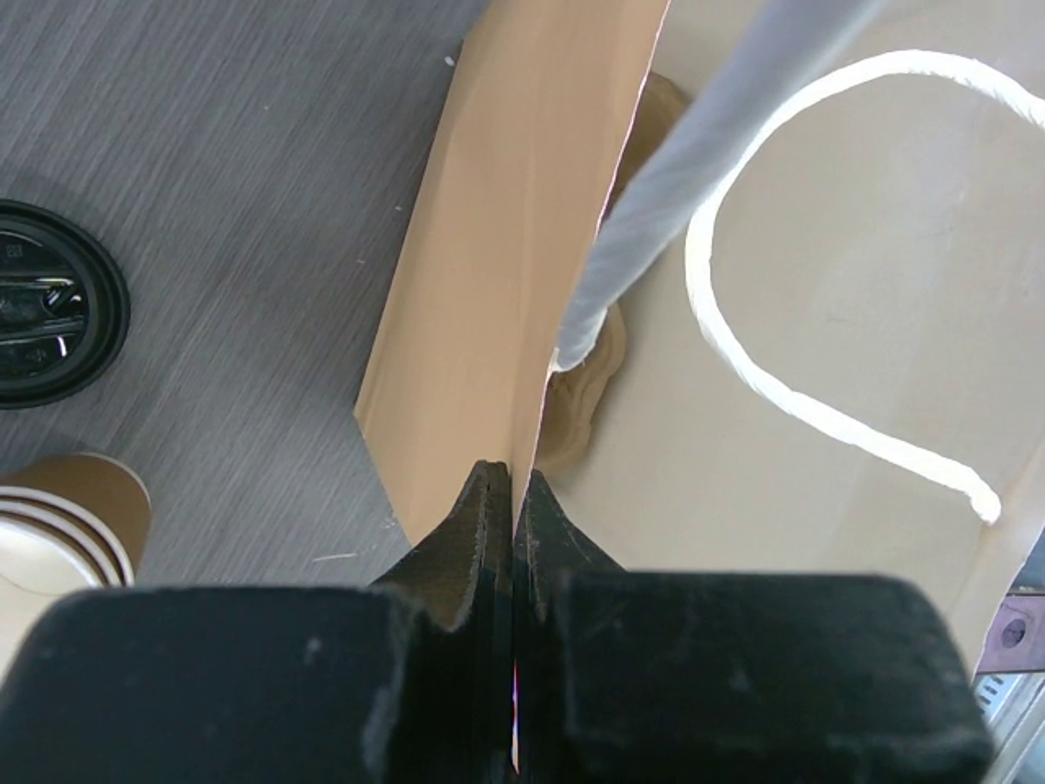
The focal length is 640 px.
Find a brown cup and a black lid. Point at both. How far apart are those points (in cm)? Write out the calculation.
Brown cup: at (95, 485), depth ≈ 27.6 cm
Black lid: at (62, 289), depth ≈ 26.9 cm
Gap across the image ≈ 8.5 cm
Depth gap = 27.6 - 26.9 = 0.7 cm
Total distance = sqrt(gap across the image^2 + depth gap^2) = sqrt(8.5^2 + 0.7^2) = 8.5 cm
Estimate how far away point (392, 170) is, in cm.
33.7
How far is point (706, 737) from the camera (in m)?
0.030
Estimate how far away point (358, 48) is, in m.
0.319
